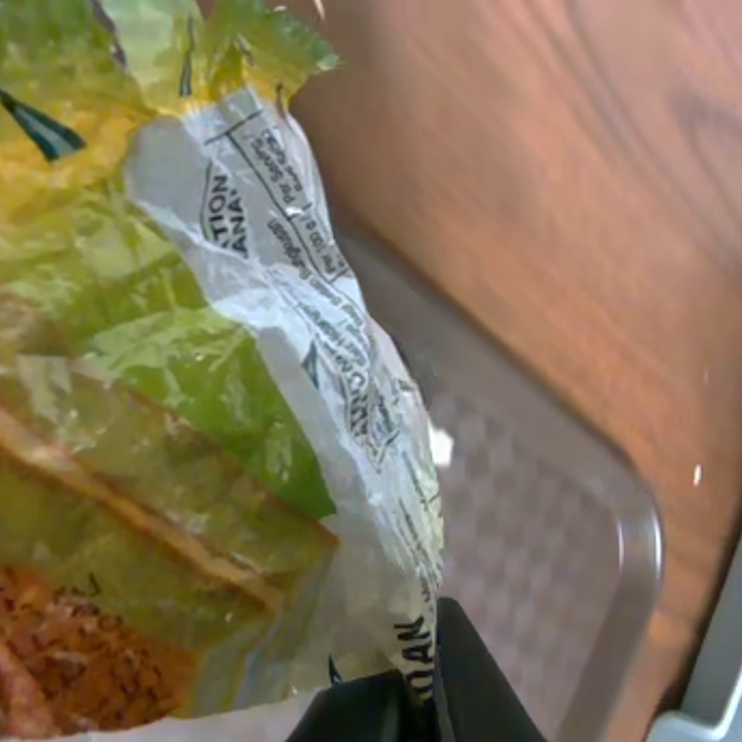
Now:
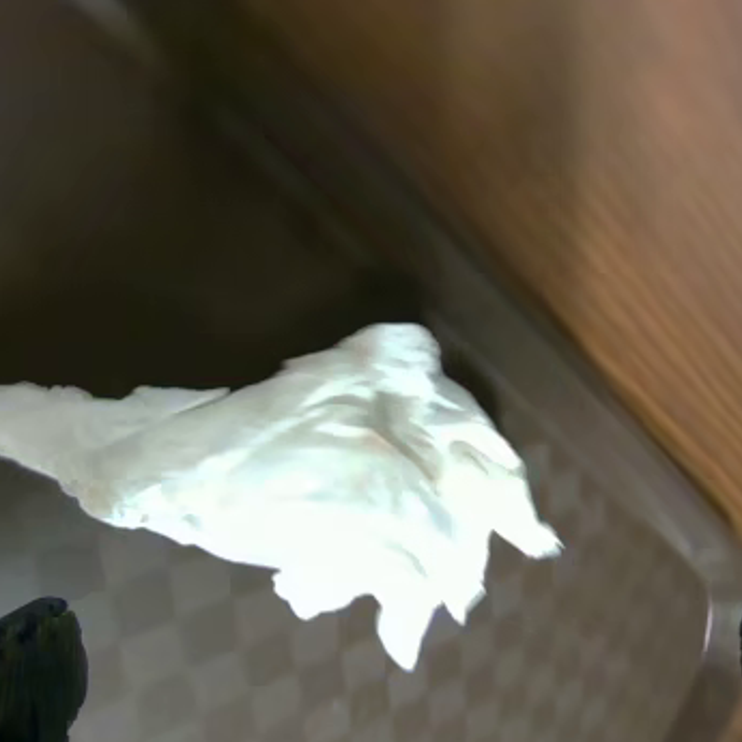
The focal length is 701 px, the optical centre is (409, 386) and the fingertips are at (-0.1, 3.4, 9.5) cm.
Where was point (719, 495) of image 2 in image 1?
[614, 435]
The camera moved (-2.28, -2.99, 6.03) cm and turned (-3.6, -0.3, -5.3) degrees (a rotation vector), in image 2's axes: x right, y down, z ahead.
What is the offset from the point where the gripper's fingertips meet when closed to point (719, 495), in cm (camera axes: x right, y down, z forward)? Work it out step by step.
In image 1: (614, 435)
Lens distortion: small
Without the rotation = (614, 435) rotated by (3.6, 0.3, 5.3) degrees = (614, 410)
Disparity in x = 614 − 719 = -105 px
Pixels from centre = 614 − 409 = 205 px
Depth = (focal length × move right − pixels from centre × move ahead) ÷ disparity = (701 × (-2.28) − 205 × 6.03) ÷ (-105) = (-1598.28 − 1236.15) ÷ (-105) = -2834.43 ÷ (-105) = 27.0 cm
Right of the camera = (x − centre x) × depth ÷ focal length = (719 − 409) × 27.0 ÷ 701 = 11.9 cm
Down from the camera = (y − centre y) × depth ÷ focal length = (495 − 386) × 27.0 ÷ 701 = 4.2 cm
From the fingertips = (right, down, depth) − fingertips = (11.9, 4.2, 27.0) − (-0.1, 3.4, 9.5) = (12.0, 0.8, 17.5) cm
Between the fingers? no
